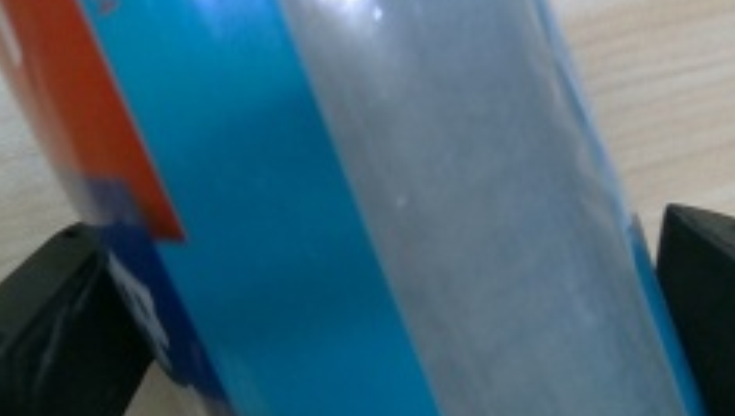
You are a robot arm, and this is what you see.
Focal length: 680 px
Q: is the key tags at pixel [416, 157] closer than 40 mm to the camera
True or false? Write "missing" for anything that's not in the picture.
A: missing
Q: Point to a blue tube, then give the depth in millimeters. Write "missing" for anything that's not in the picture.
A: [329, 236], 59 mm
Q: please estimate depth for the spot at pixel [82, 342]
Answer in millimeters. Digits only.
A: 72
